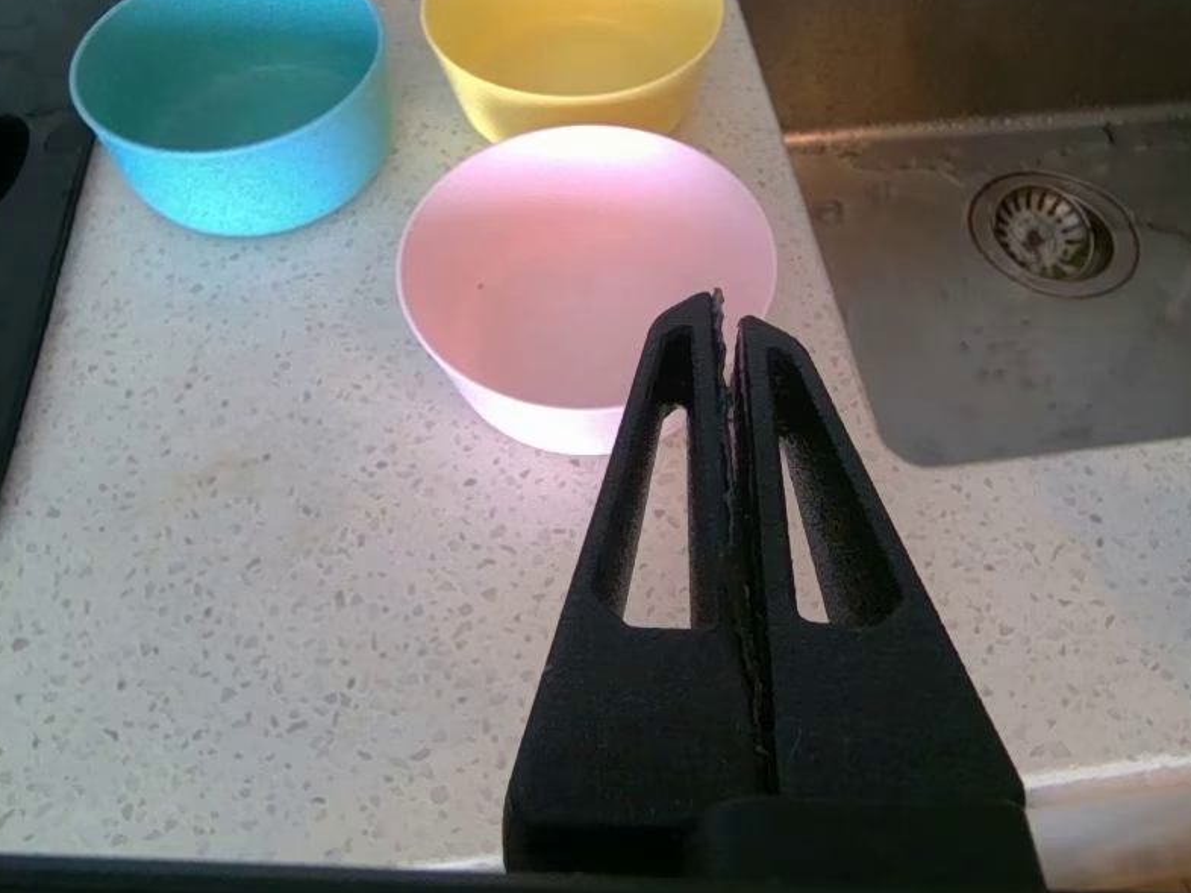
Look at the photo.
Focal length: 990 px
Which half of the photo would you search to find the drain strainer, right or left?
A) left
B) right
B
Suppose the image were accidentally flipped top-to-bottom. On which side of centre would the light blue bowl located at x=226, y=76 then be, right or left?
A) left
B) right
A
